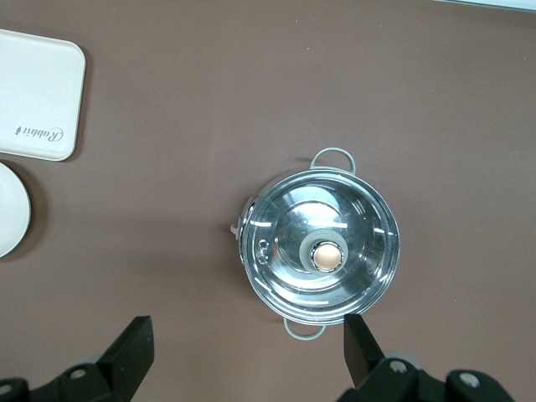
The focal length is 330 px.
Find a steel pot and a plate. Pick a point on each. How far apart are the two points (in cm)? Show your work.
Steel pot: pixel (316, 234), depth ≈ 46.2 cm
Plate: pixel (13, 196), depth ≈ 60.0 cm
Gap in the image plane ≈ 54.9 cm
Depth gap = 60.0 − 46.2 = 13.8 cm
Straight-line distance = √(gap in the image plane² + depth gap²) = √(54.9² + 13.8²) = 56.6 cm
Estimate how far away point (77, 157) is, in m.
0.61
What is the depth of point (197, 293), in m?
0.63
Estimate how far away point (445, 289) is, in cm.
63.8
